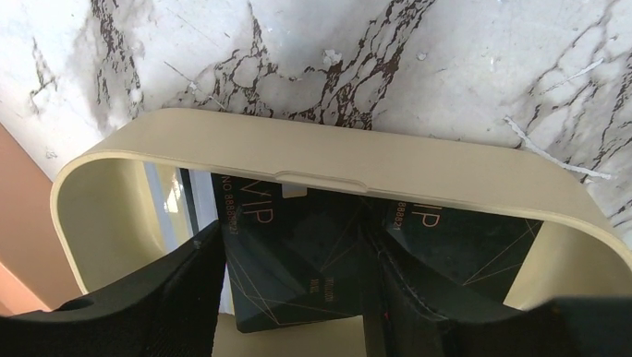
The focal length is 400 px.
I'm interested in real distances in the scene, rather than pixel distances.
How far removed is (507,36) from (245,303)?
135mm

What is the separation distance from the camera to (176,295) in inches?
3.54

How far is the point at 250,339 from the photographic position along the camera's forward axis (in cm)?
17.2

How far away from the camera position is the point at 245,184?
13.3 centimetres

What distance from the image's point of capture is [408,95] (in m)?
0.136

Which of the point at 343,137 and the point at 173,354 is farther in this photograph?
the point at 343,137

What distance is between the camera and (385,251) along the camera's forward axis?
0.110 metres

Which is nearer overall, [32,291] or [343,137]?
[343,137]

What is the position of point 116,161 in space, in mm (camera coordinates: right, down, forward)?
(-77, -6, 154)

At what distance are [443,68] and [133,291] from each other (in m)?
0.109

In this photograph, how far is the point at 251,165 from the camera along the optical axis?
111 mm

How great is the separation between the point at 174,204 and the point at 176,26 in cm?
6.9

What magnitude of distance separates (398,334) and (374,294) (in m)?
0.030

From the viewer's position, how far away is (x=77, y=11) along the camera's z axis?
142mm

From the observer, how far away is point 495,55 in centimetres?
12.4

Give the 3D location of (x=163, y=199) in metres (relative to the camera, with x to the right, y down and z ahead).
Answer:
(-0.063, 0.009, 0.164)

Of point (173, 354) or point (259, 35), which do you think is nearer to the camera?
point (173, 354)

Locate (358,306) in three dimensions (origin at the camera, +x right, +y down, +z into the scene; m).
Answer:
(0.018, 0.054, 0.167)

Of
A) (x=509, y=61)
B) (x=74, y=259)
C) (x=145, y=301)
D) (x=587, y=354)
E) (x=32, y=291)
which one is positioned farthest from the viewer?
(x=32, y=291)

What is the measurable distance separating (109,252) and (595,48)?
7.39 inches

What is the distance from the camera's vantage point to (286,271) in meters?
0.155

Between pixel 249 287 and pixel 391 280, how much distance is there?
0.080 meters

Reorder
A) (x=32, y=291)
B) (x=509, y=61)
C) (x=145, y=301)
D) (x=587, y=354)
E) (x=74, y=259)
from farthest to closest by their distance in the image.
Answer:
(x=32, y=291) → (x=74, y=259) → (x=509, y=61) → (x=145, y=301) → (x=587, y=354)
